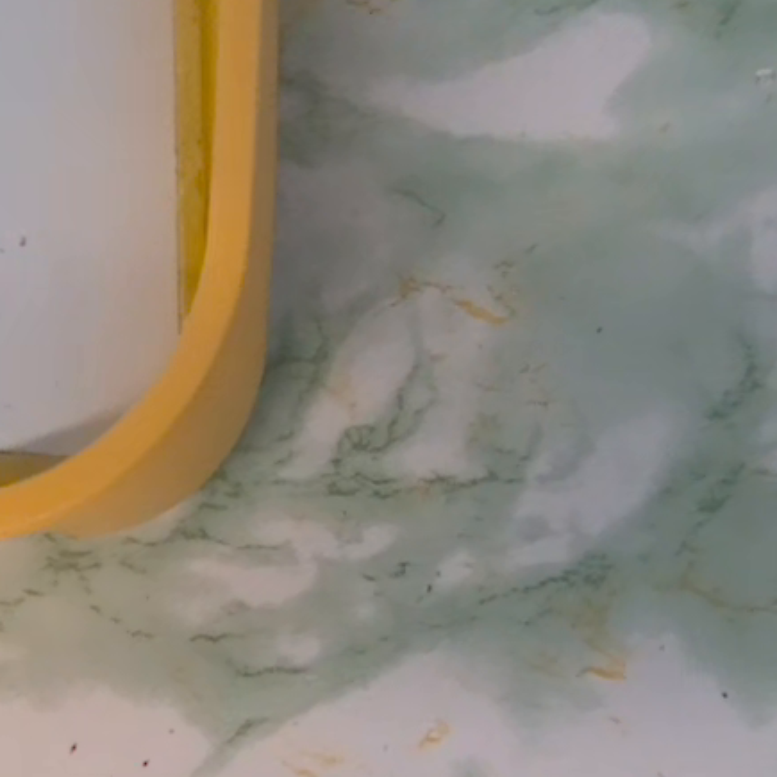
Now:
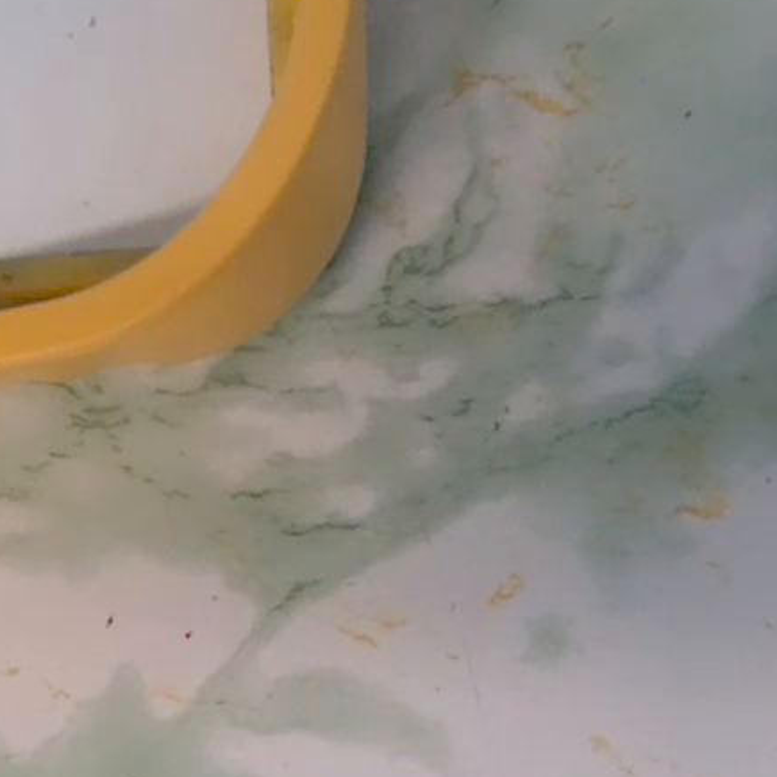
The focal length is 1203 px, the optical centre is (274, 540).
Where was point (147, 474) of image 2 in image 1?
[114, 614]
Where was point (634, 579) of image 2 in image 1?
[545, 729]
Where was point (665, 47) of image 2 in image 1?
[579, 272]
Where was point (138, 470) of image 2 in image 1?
[106, 610]
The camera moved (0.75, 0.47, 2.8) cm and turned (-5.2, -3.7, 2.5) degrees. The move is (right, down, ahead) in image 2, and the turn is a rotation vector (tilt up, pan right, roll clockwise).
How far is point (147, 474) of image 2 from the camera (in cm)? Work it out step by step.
Same point in image 1: (114, 614)
Lens distortion: small
With the camera's turn undone = (114, 614) rotated by (5.2, 3.7, -2.5) degrees = (194, 510)
Parallax in x = 194 - 147 = 47 px
Pixels from centre = 194 - 274 = -80 px
Depth = (focal length × move right - pixels from centre × move ahead) / parallax = (1203 × 0.75 - (-80) × 2.8) / 47 = (902.25 - (-224)) / 47 = 1126.25 / 47 = 24.0 cm
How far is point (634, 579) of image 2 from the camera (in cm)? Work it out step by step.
Same point in image 1: (545, 729)
Lens distortion: small, but non-square pixels can throw off triangulation
Depth ≈ 22.0 cm
